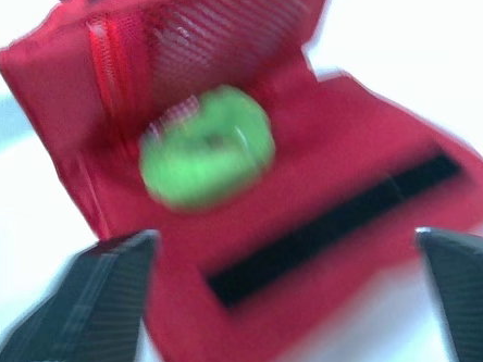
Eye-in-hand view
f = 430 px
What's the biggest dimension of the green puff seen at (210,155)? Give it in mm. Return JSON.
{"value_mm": 69}
